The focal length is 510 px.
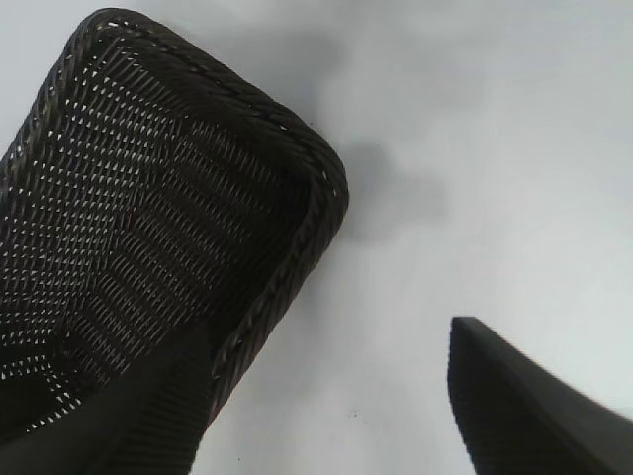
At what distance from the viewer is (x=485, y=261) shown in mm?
314

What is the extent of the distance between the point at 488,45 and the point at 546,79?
0.141 ft

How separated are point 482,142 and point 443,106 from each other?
3.5cm

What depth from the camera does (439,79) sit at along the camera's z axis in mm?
334

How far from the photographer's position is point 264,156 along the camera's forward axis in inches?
13.99

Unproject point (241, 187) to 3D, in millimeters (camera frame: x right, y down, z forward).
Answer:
(-56, -28, 360)

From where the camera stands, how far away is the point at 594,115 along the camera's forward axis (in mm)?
303

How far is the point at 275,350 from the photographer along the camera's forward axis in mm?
351

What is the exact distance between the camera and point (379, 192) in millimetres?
339

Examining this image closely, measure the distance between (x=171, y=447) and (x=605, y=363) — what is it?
26.6cm

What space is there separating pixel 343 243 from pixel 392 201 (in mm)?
43

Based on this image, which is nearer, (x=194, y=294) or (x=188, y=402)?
(x=188, y=402)

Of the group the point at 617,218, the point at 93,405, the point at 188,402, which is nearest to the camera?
the point at 93,405

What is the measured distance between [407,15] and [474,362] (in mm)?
299

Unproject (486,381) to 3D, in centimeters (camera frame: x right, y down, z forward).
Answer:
(3.2, 3.0, 9.8)

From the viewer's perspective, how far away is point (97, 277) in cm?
38.8

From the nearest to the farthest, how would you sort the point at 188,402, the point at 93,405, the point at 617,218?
the point at 93,405, the point at 188,402, the point at 617,218

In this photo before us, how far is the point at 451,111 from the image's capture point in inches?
12.96

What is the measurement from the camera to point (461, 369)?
11.1 centimetres

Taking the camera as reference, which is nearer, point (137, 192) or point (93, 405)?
point (93, 405)

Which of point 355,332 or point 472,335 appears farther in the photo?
point 355,332

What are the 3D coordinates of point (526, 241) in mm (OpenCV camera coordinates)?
(125, 9, 308)

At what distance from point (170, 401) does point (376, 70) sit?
292 millimetres
